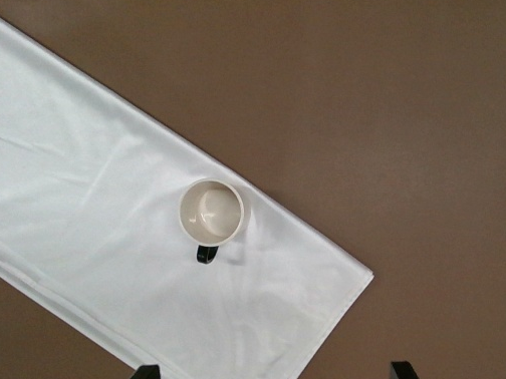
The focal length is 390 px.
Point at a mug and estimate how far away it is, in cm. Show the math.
Position in the image: (212, 206)
Endpoints: (190, 235), (234, 188)
Size in the image = √((234 − 190)² + (235 − 188)²) = 64 px
Actual size ≈ 10.0 cm
Distance from the camera = focal length × actual size / size in the image = 390 × 10.0 / 64 = 60.9 cm
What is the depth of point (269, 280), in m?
0.619
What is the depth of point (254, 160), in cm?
61.5
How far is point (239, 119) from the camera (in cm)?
61.3
